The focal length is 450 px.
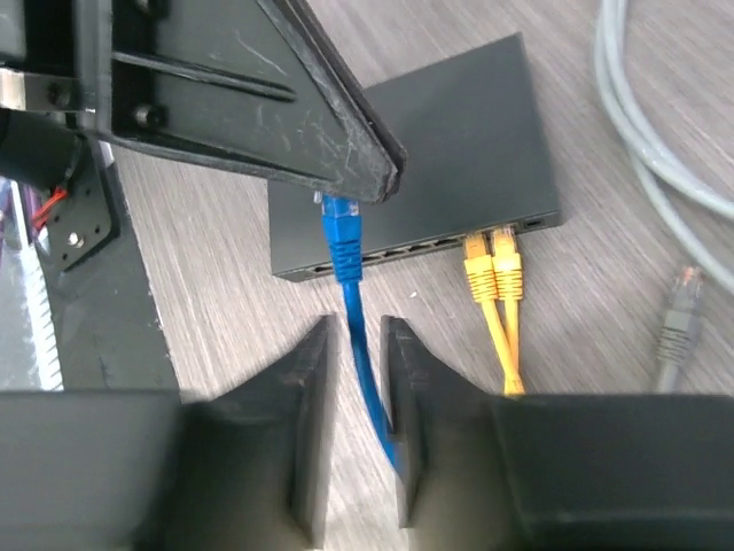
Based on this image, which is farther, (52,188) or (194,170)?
(52,188)

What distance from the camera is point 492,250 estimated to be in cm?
22.2

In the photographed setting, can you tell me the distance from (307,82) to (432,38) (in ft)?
0.621

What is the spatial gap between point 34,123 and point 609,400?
43.2cm

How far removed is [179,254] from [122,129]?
21.3 cm

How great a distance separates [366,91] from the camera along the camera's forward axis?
10.16 inches

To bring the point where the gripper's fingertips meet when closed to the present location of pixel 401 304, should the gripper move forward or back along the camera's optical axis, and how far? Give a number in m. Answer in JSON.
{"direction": "forward", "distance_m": 0.101}

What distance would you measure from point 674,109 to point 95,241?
39.4 cm

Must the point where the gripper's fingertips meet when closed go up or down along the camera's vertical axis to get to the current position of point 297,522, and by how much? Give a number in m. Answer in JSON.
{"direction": "down", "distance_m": 0.029}

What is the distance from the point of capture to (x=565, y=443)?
3.2cm

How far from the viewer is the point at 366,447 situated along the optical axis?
0.795ft

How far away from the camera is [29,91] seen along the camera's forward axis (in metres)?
0.111

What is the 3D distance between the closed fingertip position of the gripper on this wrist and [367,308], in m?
0.109

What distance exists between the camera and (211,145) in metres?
0.132

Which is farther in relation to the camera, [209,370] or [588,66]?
[209,370]

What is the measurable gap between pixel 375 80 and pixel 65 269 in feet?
0.958

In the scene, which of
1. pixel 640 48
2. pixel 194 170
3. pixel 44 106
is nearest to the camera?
pixel 44 106

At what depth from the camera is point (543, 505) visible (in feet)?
0.106

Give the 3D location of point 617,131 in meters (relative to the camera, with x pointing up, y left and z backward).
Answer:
(0.072, -0.125, -0.223)

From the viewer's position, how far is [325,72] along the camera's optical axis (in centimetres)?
12.0

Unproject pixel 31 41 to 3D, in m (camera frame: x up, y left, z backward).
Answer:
(0.060, 0.087, -0.115)

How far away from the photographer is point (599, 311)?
21.0cm

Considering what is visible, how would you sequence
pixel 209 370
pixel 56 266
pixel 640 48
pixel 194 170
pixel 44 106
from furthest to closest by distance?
pixel 56 266, pixel 194 170, pixel 209 370, pixel 640 48, pixel 44 106

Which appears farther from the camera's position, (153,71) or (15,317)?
(15,317)

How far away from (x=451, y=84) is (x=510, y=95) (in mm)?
33

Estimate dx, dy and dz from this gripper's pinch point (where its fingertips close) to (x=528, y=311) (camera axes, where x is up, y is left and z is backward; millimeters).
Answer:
(0, -82, -74)

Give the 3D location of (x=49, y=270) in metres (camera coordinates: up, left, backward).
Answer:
(0.004, 0.274, -0.382)
